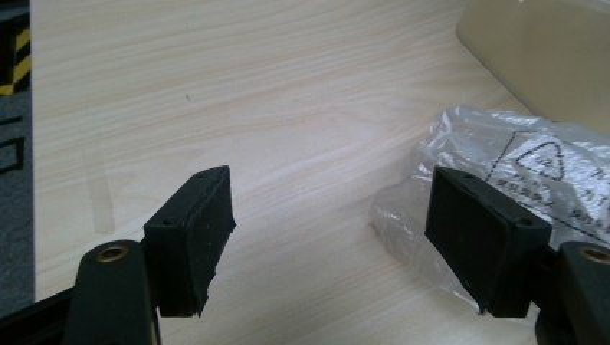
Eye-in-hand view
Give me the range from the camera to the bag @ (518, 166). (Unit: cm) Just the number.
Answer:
11.5
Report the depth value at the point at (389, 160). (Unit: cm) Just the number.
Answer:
18.1
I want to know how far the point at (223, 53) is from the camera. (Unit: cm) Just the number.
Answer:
22.3
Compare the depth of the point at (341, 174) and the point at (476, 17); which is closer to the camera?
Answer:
point at (341, 174)
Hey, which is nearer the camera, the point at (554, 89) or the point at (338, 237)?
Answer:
point at (338, 237)
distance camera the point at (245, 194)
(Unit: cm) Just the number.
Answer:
16.6
